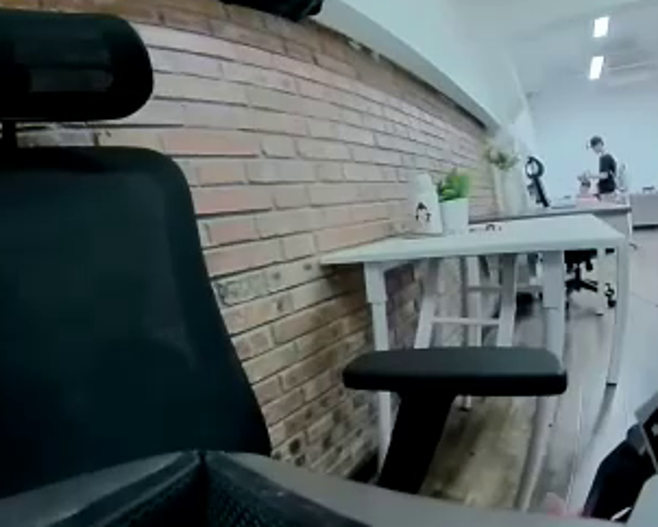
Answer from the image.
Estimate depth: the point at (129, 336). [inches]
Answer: The z-distance from the camera to the point at (129, 336) is 13.1 in.
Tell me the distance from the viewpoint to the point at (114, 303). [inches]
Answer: The depth of the point at (114, 303) is 13.0 in.
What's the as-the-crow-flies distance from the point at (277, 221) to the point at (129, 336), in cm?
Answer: As the crow flies, the point at (277, 221) to the point at (129, 336) is 48.1 cm.
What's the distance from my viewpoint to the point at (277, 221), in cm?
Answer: The camera sees the point at (277, 221) at a depth of 75.9 cm.
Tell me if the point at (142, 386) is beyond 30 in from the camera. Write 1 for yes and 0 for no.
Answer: 0
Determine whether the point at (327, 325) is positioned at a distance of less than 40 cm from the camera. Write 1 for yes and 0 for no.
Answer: 0
